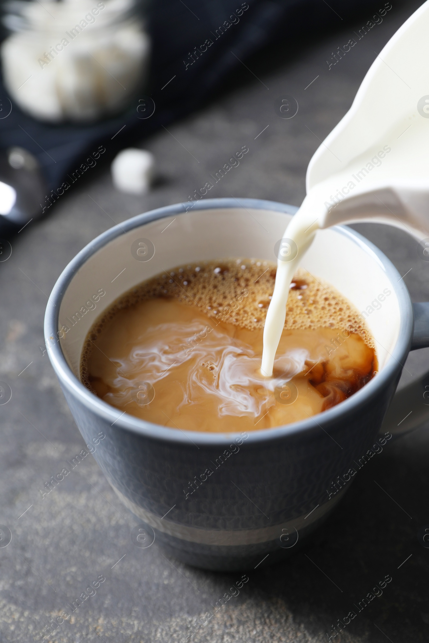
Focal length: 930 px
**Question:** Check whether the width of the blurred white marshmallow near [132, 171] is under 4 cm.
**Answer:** yes

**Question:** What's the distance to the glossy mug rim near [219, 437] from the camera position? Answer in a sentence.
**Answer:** The glossy mug rim near [219, 437] sits about 19.2 cm away.

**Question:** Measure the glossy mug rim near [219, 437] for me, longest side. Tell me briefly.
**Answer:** Maybe 8.2 cm.

